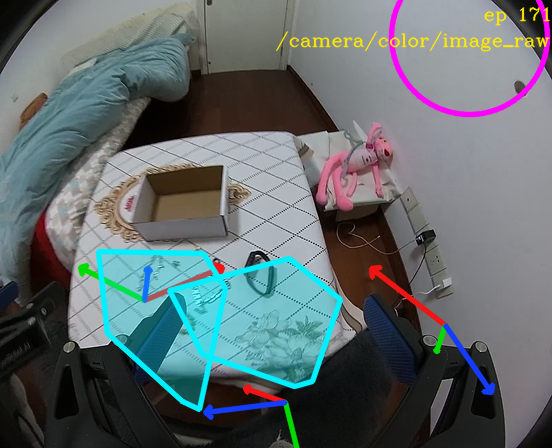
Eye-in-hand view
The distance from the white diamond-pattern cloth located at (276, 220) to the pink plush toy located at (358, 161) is 59 cm.
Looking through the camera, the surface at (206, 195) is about 44 cm away.
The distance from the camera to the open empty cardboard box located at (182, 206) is 42 cm.
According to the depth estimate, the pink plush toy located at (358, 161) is 81 cm from the camera.
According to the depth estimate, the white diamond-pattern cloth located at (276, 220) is 42 cm from the camera.
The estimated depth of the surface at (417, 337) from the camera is 6 cm.
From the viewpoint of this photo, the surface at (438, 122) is 47 cm away.
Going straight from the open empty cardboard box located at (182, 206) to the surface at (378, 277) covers 82 cm.
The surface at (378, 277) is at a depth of 85 cm.
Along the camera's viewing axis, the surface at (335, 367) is 29 cm out.
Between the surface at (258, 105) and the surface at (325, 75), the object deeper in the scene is the surface at (258, 105).
